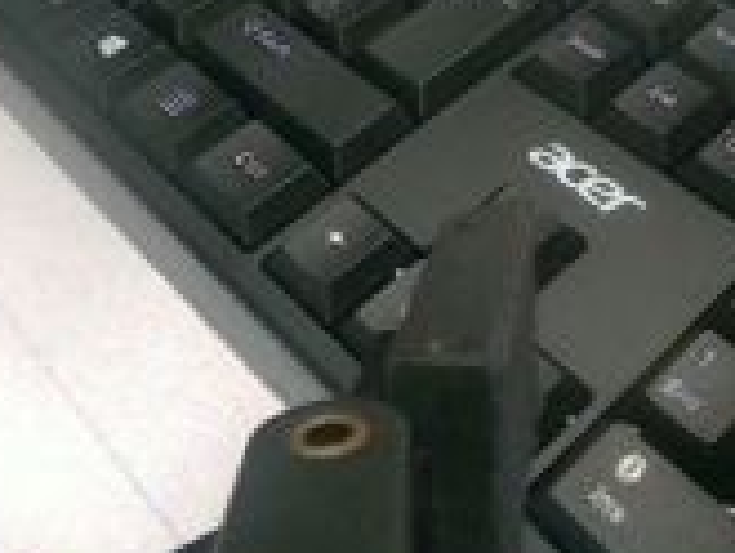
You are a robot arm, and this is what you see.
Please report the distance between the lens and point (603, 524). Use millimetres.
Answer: 121 millimeters
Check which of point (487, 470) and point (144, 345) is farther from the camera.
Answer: point (144, 345)
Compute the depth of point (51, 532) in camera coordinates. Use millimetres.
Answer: 162 millimeters
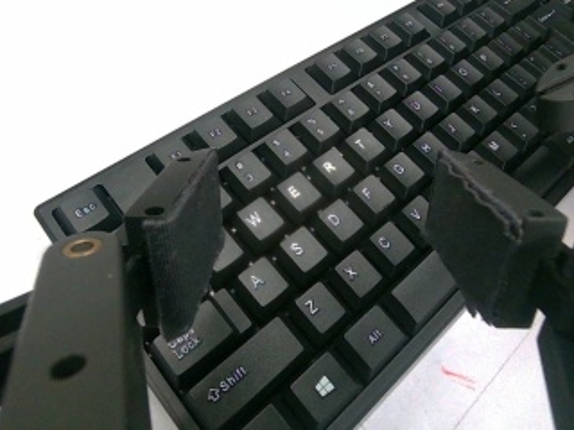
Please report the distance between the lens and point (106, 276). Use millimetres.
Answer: 69 millimeters
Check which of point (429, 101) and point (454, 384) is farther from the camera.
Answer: point (429, 101)
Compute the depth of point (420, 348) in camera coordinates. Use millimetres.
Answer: 135 millimeters
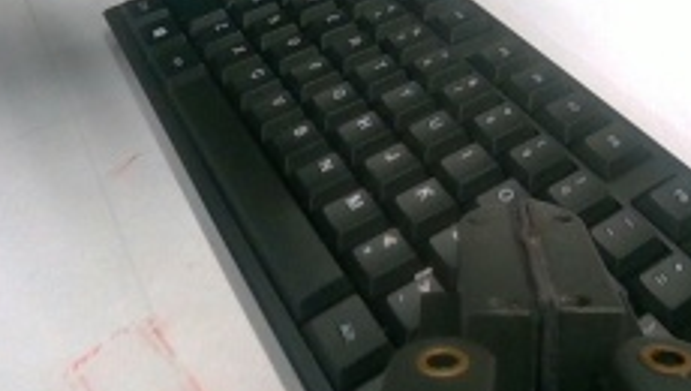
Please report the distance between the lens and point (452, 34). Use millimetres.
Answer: 241 millimeters
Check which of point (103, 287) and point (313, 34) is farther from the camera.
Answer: point (313, 34)
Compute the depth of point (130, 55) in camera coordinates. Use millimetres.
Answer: 274 millimeters
